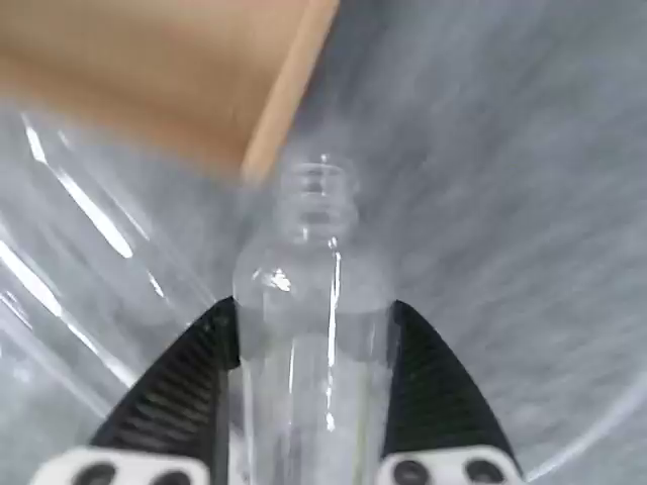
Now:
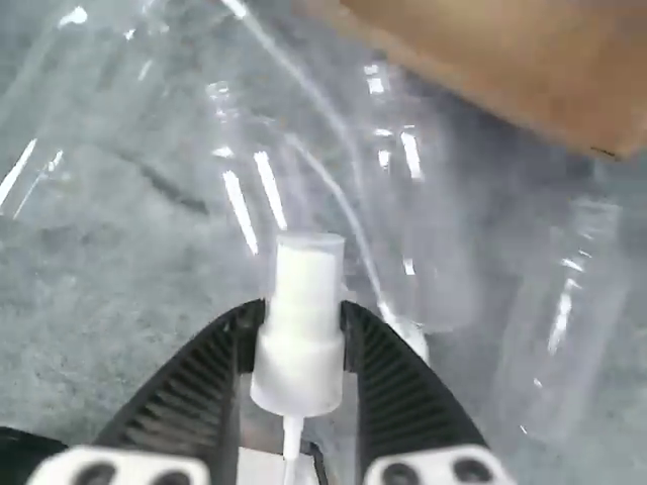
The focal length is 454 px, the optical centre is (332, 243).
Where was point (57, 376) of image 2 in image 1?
out of view
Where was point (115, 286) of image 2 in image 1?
out of view
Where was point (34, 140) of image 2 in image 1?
out of view
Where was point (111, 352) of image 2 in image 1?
out of view
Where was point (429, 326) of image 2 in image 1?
hidden
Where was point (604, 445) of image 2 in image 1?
out of view
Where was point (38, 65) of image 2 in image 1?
out of view
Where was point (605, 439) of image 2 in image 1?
out of view
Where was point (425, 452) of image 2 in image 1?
on the gripper
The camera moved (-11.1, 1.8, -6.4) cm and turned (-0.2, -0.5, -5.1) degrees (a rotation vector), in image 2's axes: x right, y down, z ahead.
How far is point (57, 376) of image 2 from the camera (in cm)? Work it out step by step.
Match in image 1: out of view, so can't triangulate
Estimated depth ≈ 24.3 cm
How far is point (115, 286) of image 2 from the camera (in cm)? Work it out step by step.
Match in image 1: out of view, so can't triangulate
Estimated depth ≈ 22.6 cm
